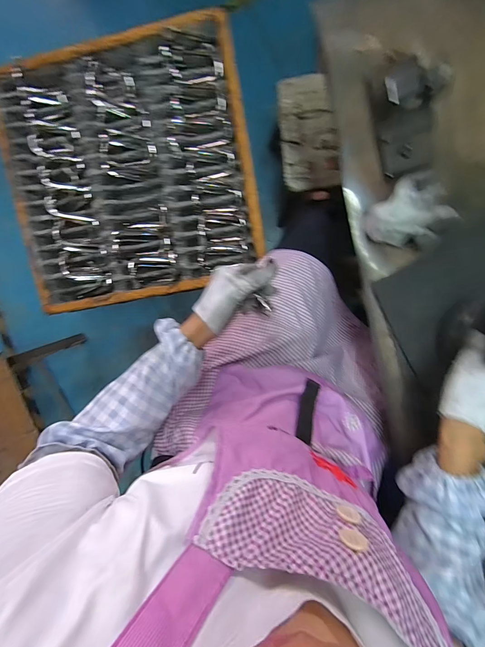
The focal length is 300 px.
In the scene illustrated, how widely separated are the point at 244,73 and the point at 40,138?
0.748 m

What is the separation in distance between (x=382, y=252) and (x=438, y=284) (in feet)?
0.288

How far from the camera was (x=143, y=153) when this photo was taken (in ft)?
2.303

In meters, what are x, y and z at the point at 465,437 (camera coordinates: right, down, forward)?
(0.251, 0.128, 0.337)

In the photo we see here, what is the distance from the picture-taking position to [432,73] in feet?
1.065

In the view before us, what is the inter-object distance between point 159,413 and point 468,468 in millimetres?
366

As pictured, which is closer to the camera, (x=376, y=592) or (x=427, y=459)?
(x=376, y=592)

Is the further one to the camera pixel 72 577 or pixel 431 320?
pixel 431 320

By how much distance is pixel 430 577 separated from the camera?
1.087 ft

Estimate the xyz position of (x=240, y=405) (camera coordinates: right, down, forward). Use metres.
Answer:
(-0.002, 0.114, 0.419)

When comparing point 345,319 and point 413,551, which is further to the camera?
point 345,319

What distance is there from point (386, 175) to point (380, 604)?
44.0 centimetres

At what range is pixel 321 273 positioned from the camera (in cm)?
56.7

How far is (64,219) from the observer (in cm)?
70.8

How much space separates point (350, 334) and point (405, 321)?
0.643ft

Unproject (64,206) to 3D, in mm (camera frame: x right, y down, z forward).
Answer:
(-419, -275, 707)

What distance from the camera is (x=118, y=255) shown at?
706mm

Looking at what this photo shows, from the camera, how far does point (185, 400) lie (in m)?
0.463

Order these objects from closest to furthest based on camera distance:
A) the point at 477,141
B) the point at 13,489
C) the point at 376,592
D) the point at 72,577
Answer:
1. the point at 72,577
2. the point at 376,592
3. the point at 13,489
4. the point at 477,141

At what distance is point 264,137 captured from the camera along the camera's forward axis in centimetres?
116.5

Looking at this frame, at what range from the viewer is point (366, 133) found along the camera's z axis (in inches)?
15.66

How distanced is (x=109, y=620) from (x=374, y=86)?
568mm

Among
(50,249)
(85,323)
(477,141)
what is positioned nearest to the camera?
(477,141)
